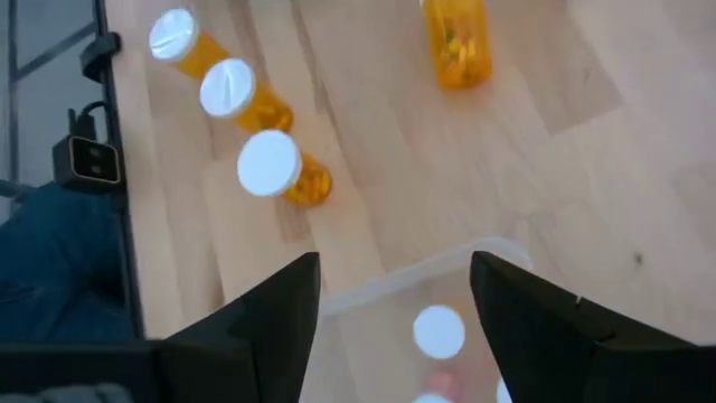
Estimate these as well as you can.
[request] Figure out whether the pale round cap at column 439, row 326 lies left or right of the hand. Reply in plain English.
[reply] The pale round cap at column 439, row 326 lies to the gripper's right.
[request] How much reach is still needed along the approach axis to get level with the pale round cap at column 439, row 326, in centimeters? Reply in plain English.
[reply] Along the tool axis, the pale round cap at column 439, row 326 sits beyond the tool tip by 6 cm.
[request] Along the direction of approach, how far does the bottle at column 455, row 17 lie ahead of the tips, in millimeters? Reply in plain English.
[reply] In the pointing direction, the distance still to close between the jaws and the bottle at column 455, row 17 is 181 mm.
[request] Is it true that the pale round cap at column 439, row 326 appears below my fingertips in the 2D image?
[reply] Yes.
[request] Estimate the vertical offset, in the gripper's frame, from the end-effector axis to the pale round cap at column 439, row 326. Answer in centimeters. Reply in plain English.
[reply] The TCP, moving up or down in the tool frame to center on the pale round cap at column 439, row 326, needs to go 7 cm down.
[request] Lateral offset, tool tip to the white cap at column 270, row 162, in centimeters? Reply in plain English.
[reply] To be in line with the white cap at column 270, row 162, the fingertips should slide 7 cm left.
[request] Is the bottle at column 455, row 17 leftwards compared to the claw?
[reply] No
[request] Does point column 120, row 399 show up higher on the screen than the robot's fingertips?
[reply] No.
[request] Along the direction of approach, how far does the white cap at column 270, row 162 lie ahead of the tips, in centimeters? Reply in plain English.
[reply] Only counting the approach direction, the white cap at column 270, row 162 is forward of the fingertip plane by 13 cm.
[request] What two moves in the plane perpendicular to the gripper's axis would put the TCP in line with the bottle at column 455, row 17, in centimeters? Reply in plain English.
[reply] In gripper coordinates, pointing the fingers straight at the bottle at column 455, row 17 calls for a shift of 5 cm right and 9 cm up.
